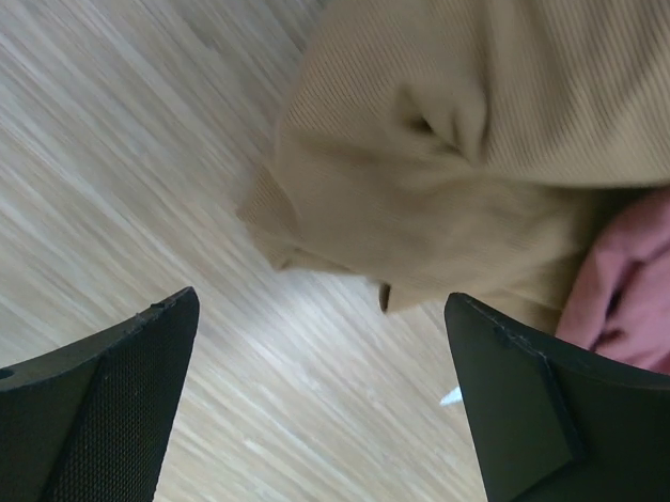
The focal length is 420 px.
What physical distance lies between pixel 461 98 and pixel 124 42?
0.419ft

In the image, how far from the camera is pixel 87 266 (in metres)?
0.18

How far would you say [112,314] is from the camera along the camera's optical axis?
0.19 m

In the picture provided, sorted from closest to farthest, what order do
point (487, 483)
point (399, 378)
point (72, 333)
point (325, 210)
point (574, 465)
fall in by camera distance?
point (574, 465), point (487, 483), point (325, 210), point (72, 333), point (399, 378)

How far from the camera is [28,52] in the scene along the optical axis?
0.15 meters

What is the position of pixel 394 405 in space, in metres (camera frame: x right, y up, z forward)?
(0.035, -0.090, 0.243)

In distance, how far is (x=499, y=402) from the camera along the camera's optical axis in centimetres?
10.7

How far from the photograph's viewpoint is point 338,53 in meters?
0.13

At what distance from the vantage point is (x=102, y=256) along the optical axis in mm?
185

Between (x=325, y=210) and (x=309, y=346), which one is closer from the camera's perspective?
(x=325, y=210)

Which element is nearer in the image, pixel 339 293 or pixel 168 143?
pixel 168 143

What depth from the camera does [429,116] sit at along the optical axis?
13.9 centimetres

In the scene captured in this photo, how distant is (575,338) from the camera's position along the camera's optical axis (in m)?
0.19

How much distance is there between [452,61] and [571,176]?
53 mm

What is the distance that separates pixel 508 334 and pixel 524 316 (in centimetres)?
12.9

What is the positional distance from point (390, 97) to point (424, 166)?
3.1 cm

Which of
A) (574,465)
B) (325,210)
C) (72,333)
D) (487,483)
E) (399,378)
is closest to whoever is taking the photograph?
(574,465)

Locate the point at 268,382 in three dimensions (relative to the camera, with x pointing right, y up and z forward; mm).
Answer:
(-35, -70, 222)

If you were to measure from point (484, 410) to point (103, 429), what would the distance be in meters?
0.10

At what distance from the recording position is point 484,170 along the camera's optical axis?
0.14 metres

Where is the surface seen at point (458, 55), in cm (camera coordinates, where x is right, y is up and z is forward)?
(3.9, 6.2, 13.1)

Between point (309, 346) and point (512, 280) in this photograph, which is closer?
point (512, 280)

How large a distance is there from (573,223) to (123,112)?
19.3cm
